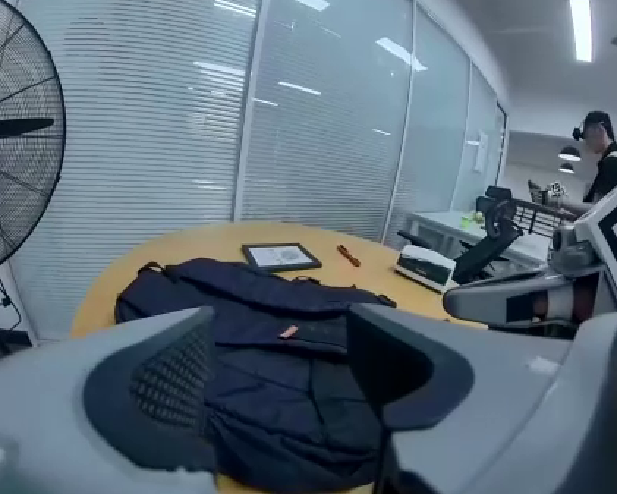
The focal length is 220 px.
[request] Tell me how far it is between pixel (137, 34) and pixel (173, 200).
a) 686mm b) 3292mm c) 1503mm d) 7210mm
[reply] a)
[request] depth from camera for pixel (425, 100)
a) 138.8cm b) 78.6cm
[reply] a)
